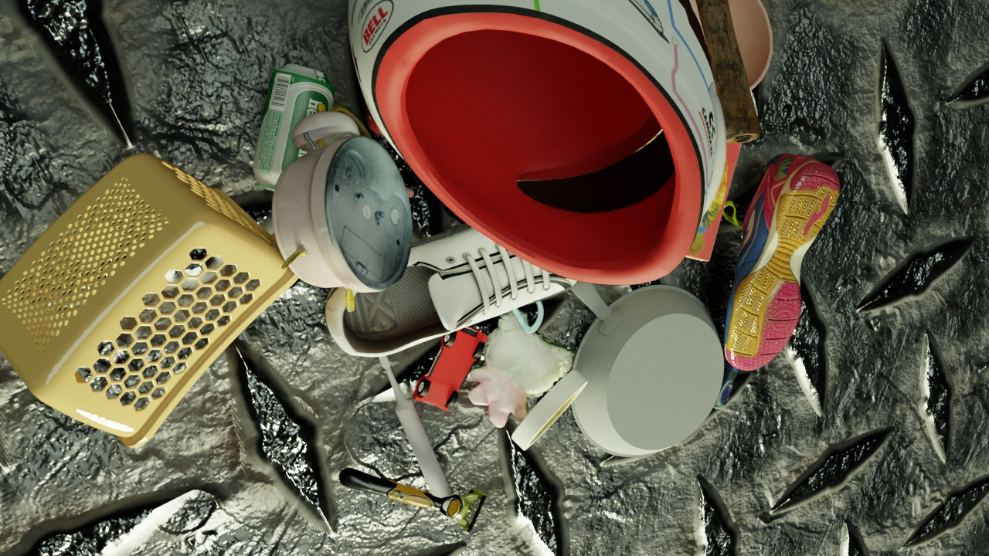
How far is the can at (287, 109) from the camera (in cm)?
58.0
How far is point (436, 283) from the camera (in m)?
0.568
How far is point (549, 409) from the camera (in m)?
0.698
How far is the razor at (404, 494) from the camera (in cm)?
68.8
